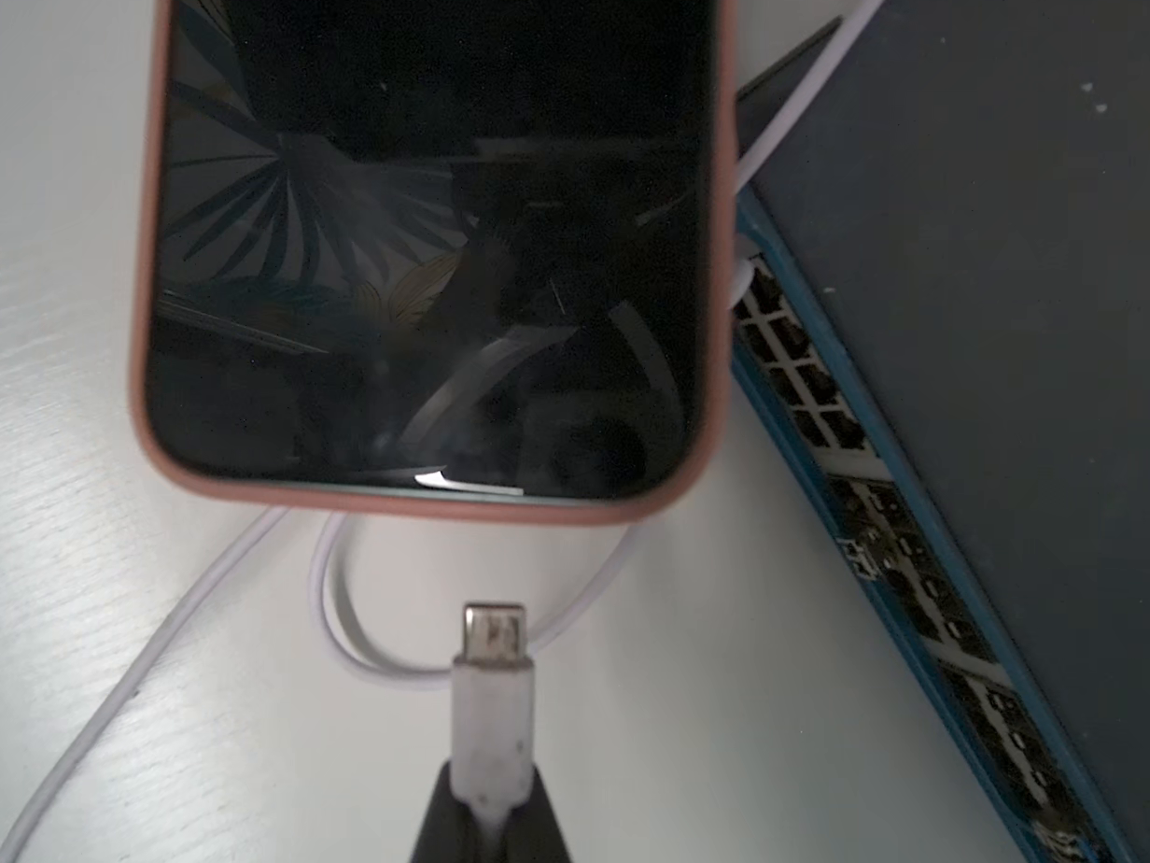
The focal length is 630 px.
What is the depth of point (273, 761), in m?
0.169
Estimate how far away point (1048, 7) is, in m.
0.159
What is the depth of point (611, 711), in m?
0.188
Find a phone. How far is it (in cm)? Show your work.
Location: (441, 144)
Edges: (146, 181), (730, 205)
Size in the image = √((730 − 146)² + (205 − 181)²) = 584 px
Actual size ≈ 7.3 cm
Distance from the camera = focal length × actual size ÷ size in the image = 630 × 7.3 ÷ 584 = 7.9 cm
